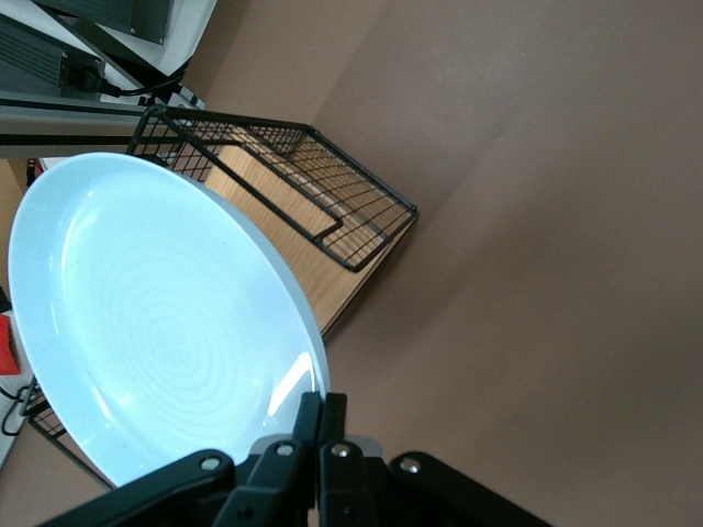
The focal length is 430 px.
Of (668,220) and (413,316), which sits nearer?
(668,220)

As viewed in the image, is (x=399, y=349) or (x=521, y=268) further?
(x=399, y=349)

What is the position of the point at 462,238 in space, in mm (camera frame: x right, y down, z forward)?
(119, -29, 464)

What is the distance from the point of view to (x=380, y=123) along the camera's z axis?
0.46 meters

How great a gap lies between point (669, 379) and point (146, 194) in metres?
0.52

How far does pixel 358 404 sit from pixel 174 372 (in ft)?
1.27

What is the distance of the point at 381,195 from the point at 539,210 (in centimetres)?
16.3

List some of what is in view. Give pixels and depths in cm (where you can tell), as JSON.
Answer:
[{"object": "pale blue plate", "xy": [154, 329], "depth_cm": 20.4}, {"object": "wooden tray", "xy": [328, 209]}]

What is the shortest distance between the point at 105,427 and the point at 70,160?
139 mm

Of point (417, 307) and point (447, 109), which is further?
point (417, 307)

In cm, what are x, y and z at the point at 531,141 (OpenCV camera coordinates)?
(17.5, -12.3, 42.0)

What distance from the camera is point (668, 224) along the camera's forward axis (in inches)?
15.94

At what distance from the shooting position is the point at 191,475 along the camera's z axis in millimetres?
105

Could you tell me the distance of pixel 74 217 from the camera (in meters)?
0.19

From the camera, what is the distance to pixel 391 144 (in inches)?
18.07

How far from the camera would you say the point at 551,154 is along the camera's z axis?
0.42 m

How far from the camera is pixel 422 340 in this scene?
0.51m

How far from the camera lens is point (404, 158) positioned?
1.506ft
